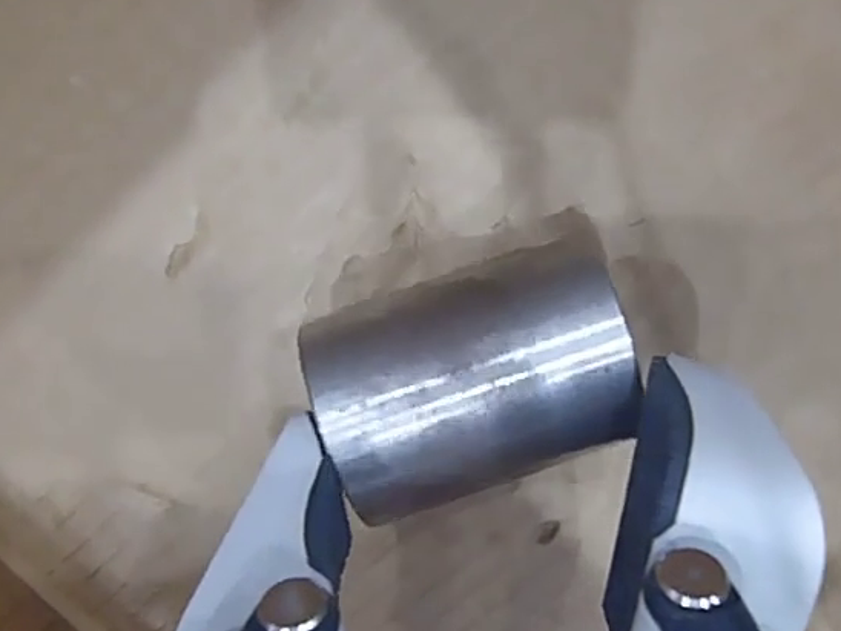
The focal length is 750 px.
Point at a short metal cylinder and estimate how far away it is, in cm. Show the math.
Pixel: (467, 396)
Edges: (317, 428), (624, 316)
Span in the image = √((624 − 317)² + (428 − 316)²) = 327 px
Actual span ≈ 4.9 cm
Depth = focal length × actual span ÷ span in the image = 750 × 4.9 ÷ 327 = 11.2 cm
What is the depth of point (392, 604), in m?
0.173
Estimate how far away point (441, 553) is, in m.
0.169
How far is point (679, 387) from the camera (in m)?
0.108
